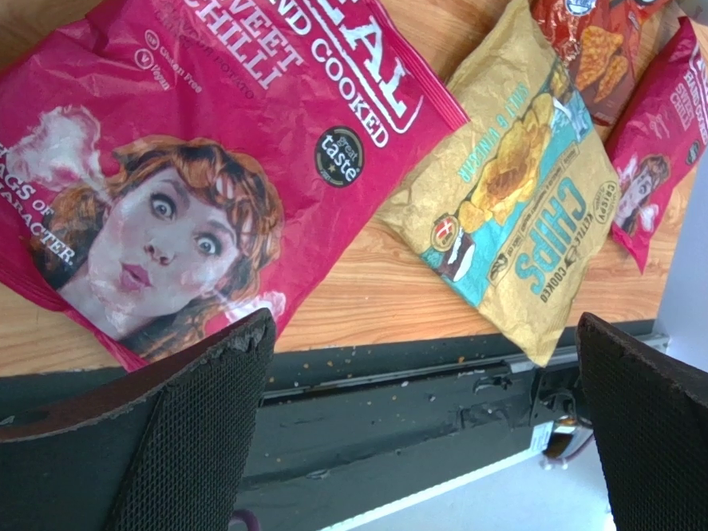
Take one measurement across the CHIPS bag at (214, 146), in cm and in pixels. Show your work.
Physical size: about 24.1 cm
Endpoints: (0, 281), (398, 32)
Size in the image = sqrt((398 - 0)^2 + (281 - 32)^2) = 469 px
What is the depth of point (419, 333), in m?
0.448
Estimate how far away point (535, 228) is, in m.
0.481
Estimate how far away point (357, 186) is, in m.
0.297
